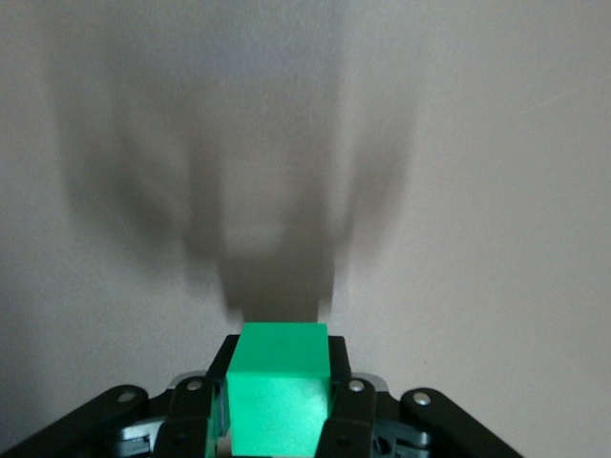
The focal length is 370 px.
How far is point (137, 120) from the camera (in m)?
0.143
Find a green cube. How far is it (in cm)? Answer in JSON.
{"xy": [279, 374], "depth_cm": 12.2}
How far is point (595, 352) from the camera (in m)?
0.196
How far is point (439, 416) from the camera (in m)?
0.101
